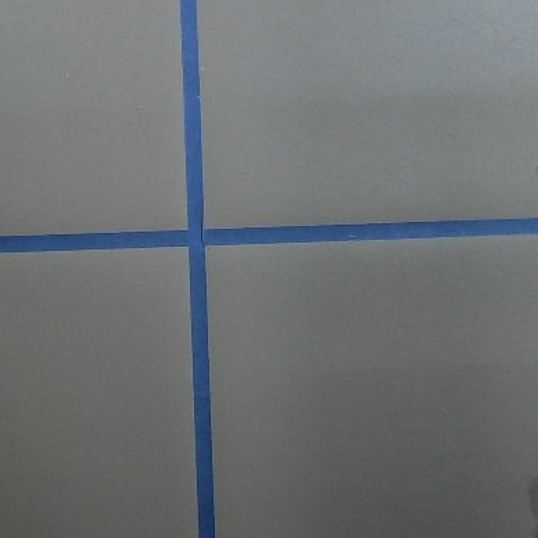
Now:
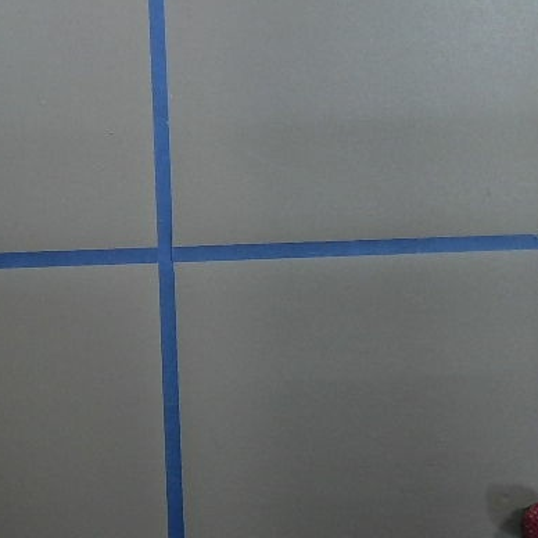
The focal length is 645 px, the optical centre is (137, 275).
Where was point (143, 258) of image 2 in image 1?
[173, 241]
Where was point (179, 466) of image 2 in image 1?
[210, 459]
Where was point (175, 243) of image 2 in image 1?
[206, 225]
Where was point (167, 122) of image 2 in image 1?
[198, 97]
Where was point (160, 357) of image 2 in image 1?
[190, 345]
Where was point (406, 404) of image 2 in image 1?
[448, 394]
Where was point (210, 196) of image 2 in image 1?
[243, 175]
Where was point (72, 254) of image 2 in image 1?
[98, 237]
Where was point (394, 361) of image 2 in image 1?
[436, 349]
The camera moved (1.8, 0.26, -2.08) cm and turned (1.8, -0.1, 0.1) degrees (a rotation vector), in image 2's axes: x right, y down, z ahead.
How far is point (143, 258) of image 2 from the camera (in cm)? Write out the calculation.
In image 1: (173, 241)
Lens distortion: small
Corrected for the turn = (173, 241) rotated by (-1.8, 0.1, -0.1) degrees = (174, 261)
Shift in x = 174 - 143 = 31 px
Pixels from centre = 174 - 137 = 37 px
Depth = (focal length · move right - pixels from centre · move ahead) / shift = (645 · 1.8 - 37 · (-2.08)) / 31 = (1161 - (-76.96)) / 31 = 1237.96 / 31 = 39.9 cm
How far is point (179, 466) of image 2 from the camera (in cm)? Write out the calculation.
In image 1: (210, 459)
Lens distortion: small
Corrected for the turn = (210, 459) rotated by (-1.8, 0.1, -0.1) degrees = (212, 481)
Shift in x = 212 - 179 = 33 px
Pixels from centre = 212 - 137 = 75 px
Depth = (focal length · move right - pixels from centre · move ahead) / shift = (645 · 1.8 - 75 · (-2.08)) / 33 = (1161 - (-156)) / 33 = 1317 / 33 = 39.9 cm
